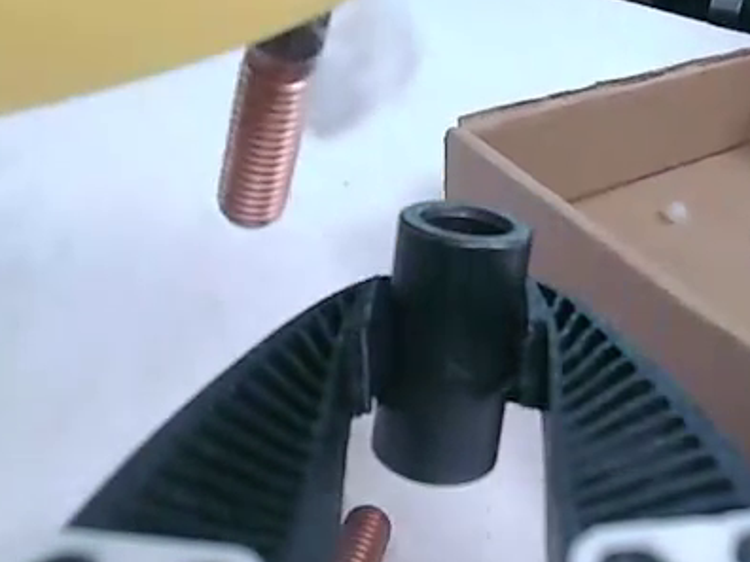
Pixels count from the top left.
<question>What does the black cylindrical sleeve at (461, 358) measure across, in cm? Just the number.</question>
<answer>1.8</answer>
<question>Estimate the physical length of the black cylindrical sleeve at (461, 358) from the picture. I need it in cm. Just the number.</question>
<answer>4.0</answer>
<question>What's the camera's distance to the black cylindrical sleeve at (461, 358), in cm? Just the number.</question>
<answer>11.6</answer>
